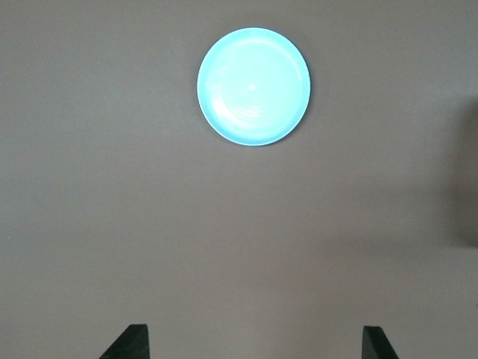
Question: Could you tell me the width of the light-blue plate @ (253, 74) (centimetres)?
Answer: About 18.4 centimetres.

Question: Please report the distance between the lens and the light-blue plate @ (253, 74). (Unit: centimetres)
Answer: About 59.6 centimetres.

